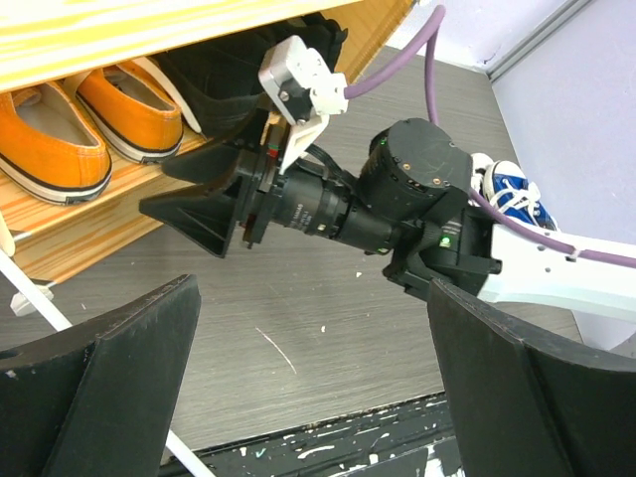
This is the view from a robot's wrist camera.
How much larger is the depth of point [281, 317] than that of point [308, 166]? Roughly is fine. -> 221 mm
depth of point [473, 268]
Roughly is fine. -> 300 mm
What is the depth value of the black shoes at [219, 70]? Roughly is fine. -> 341 mm
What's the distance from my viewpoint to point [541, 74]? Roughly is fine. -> 924 mm
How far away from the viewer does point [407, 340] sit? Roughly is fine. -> 600 mm
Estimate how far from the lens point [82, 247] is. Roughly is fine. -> 427 mm
